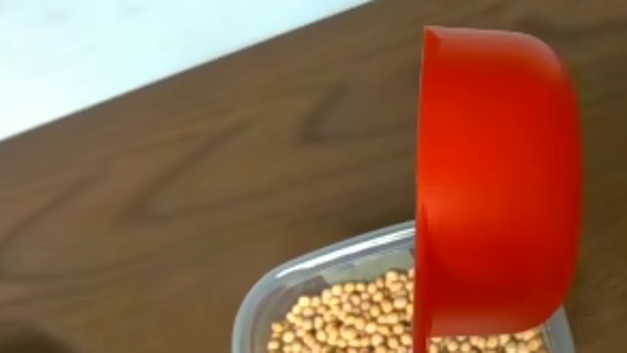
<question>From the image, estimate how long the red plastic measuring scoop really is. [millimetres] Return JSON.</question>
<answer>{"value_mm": 47}</answer>
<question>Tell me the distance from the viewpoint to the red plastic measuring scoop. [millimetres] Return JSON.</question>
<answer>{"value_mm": 92}</answer>
